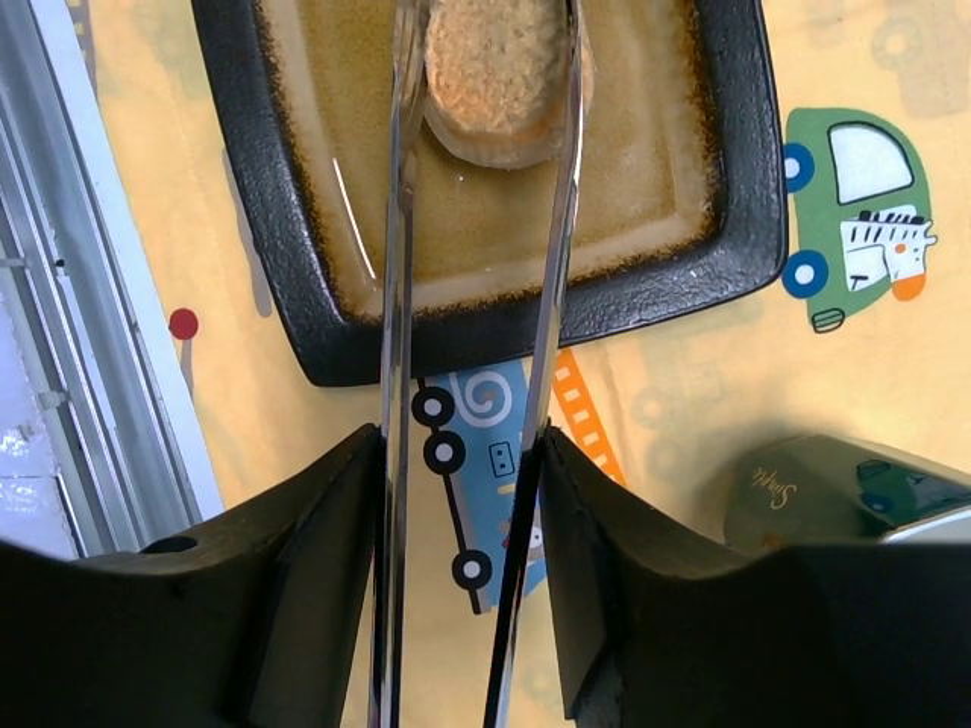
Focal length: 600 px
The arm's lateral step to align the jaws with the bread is 0.01 metres to the right.
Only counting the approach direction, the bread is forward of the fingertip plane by 0.11 metres.
